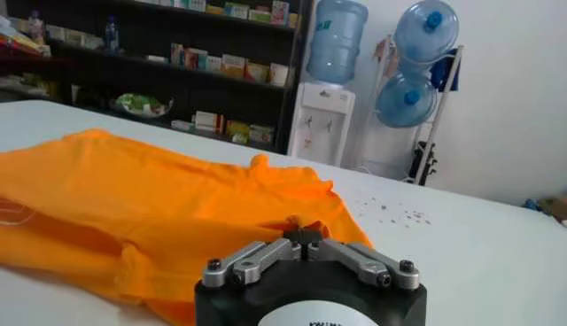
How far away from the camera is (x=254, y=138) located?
6.214 feet

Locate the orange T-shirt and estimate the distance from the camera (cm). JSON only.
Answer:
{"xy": [133, 204], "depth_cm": 36.9}

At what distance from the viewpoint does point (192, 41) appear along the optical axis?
6.234 feet

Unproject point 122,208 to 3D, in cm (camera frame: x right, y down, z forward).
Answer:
(-19.9, 5.4, 35.0)

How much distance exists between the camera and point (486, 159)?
1816mm

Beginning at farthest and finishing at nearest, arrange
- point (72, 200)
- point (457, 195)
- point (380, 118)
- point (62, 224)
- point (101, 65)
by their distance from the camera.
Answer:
point (101, 65)
point (380, 118)
point (457, 195)
point (72, 200)
point (62, 224)

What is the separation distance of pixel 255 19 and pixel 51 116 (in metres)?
1.296

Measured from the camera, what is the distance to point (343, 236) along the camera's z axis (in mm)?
375

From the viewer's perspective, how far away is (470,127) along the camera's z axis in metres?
1.768

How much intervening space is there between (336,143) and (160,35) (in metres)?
1.382

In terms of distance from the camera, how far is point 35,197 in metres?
0.332

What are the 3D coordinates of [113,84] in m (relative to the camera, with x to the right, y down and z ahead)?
(-1.263, -0.581, 2.103)

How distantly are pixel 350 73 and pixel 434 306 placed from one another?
1.411 metres

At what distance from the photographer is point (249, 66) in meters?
1.799

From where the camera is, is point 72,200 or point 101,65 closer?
point 72,200

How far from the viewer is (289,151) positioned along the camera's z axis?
1627mm

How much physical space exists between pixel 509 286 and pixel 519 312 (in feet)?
0.144

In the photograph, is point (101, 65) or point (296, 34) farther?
point (101, 65)
